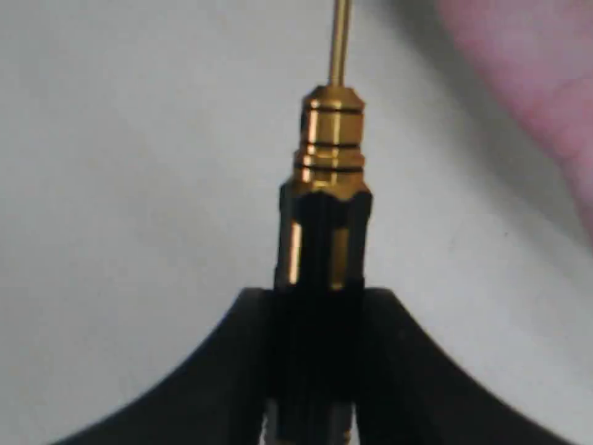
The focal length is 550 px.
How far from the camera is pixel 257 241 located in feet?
0.97

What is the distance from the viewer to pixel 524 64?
192 millimetres

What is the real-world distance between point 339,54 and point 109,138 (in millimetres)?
254

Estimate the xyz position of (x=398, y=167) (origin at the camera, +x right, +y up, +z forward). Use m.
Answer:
(0.053, 0.028, 0.286)

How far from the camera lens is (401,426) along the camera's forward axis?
0.219 feet

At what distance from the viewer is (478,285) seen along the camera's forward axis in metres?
0.26

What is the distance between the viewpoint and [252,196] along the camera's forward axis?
0.30 meters

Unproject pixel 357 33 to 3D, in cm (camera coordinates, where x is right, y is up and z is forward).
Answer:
(3.5, 10.7, 31.0)

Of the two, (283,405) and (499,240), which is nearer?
(283,405)

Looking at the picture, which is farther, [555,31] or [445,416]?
[555,31]

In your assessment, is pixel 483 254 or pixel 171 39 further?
pixel 171 39

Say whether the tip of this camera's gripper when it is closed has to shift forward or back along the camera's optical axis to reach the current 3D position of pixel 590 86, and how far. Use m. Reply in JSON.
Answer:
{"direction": "forward", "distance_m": 0.062}

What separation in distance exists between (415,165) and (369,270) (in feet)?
0.19

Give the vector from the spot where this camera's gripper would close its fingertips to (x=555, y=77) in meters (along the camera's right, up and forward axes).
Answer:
(0.084, 0.073, 0.066)

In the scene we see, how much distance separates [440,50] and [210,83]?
0.13 metres

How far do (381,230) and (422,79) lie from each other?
85 mm

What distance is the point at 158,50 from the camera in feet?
1.12

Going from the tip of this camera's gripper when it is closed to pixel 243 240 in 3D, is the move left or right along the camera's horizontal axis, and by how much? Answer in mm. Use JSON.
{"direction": "left", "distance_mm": 33}

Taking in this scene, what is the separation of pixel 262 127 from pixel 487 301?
5.94 inches

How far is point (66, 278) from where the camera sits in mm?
319

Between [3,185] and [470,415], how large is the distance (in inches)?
13.52

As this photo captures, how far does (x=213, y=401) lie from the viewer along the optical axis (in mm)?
73

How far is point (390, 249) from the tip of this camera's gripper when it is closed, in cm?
16.2

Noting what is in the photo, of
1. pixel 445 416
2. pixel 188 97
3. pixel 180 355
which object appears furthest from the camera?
pixel 188 97

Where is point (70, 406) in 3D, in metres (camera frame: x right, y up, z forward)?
(-0.120, -0.098, 0.299)

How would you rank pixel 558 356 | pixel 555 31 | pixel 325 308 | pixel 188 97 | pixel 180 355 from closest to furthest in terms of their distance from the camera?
pixel 325 308, pixel 555 31, pixel 558 356, pixel 180 355, pixel 188 97

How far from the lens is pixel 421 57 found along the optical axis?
0.975 ft
